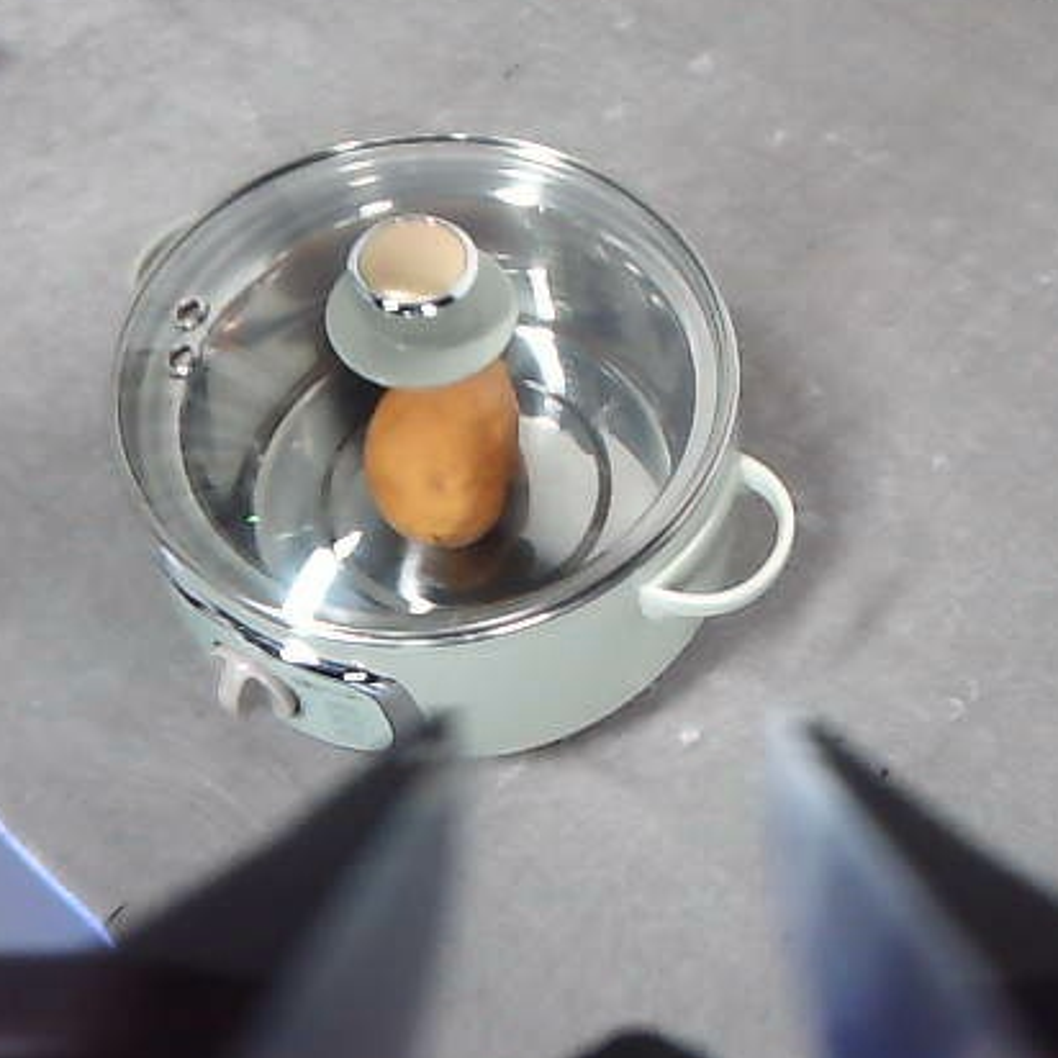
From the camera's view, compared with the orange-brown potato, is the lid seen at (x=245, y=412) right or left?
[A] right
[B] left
B

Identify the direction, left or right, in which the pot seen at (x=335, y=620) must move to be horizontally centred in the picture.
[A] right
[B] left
A

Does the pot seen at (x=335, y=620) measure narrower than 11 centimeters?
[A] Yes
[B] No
B

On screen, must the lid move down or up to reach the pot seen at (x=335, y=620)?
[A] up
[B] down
B

